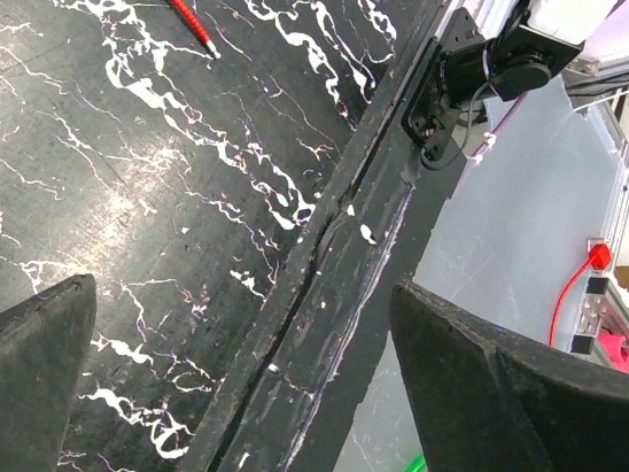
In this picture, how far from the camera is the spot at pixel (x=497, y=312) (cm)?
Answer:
Roughly 67.5 cm
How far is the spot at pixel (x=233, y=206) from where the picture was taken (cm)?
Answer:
Roughly 40.1 cm
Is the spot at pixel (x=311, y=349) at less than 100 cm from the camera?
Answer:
Yes
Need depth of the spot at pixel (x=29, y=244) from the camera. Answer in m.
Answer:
Roughly 0.294 m
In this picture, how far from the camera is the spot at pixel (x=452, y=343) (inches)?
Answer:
Roughly 4.3 in
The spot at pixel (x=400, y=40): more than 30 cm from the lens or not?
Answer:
Yes
